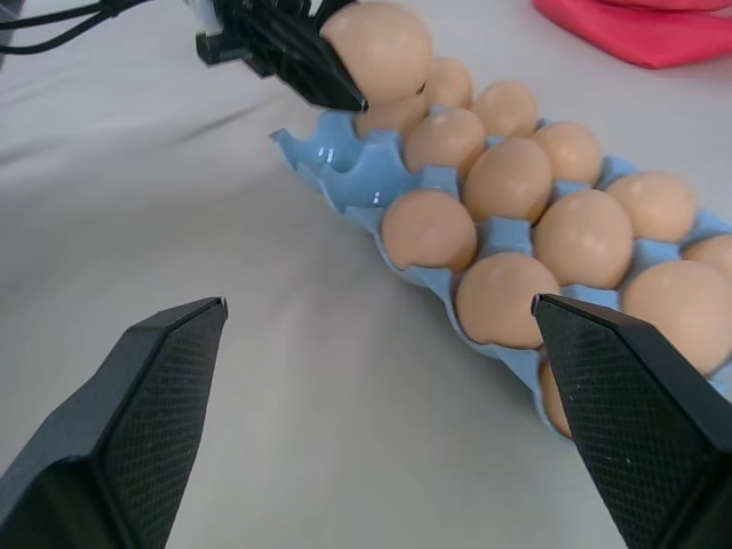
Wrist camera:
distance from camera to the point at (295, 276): 223 millimetres
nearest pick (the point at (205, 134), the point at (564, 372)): the point at (564, 372)
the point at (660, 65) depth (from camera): 388 millimetres
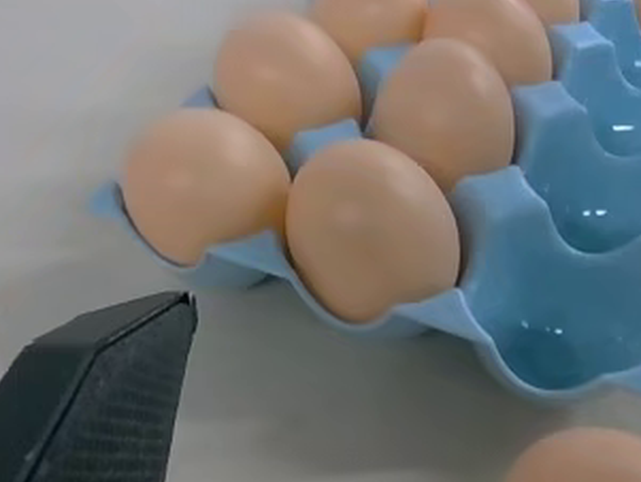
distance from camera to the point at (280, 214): 204 millimetres
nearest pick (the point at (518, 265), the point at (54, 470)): the point at (54, 470)
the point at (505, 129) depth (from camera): 223 millimetres
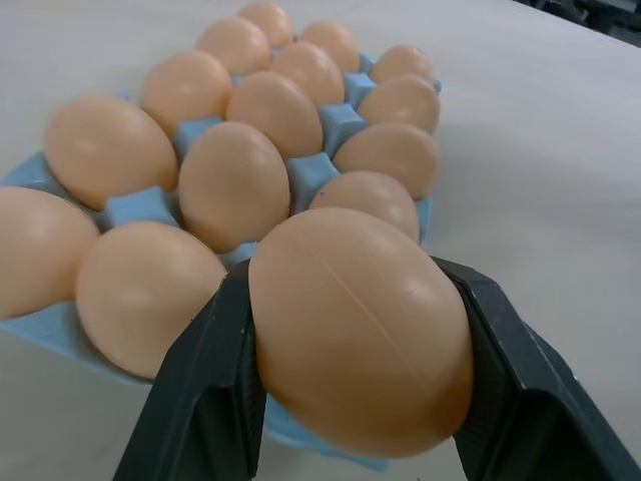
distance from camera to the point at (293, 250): 72 millimetres
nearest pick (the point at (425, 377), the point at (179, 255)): the point at (425, 377)
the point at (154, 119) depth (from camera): 157 millimetres
